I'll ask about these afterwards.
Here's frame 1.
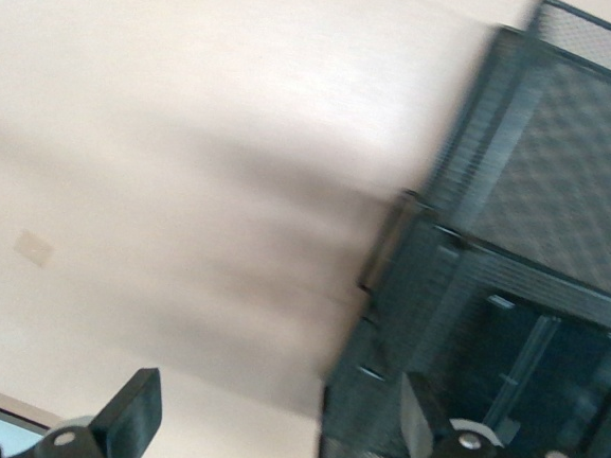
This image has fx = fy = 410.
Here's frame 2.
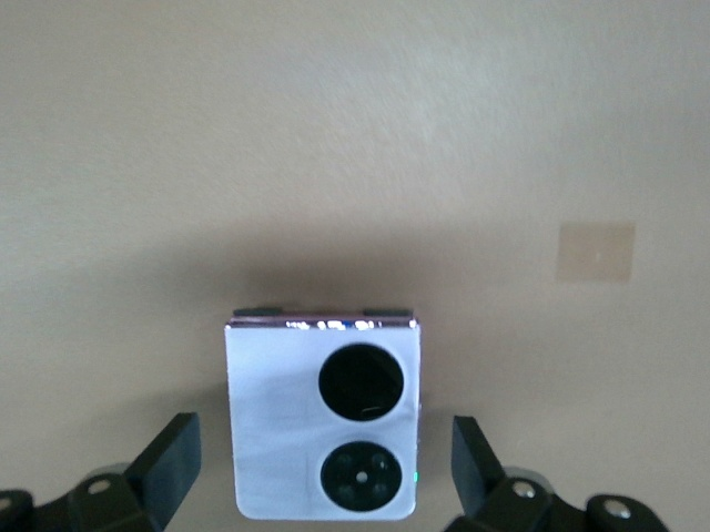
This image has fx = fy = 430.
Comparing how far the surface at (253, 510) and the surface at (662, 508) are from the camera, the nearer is the surface at (253, 510).
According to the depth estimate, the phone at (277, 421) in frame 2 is 0.143 m from the camera.
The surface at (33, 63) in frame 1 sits 0.320 m from the camera.
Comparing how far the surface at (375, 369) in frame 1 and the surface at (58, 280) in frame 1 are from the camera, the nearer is the surface at (375, 369) in frame 1.
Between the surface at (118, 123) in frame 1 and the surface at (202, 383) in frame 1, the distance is 0.240 m.
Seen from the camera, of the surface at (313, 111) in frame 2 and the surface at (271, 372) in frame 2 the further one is the surface at (313, 111) in frame 2.
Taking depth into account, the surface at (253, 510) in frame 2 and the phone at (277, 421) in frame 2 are 0.035 m apart.
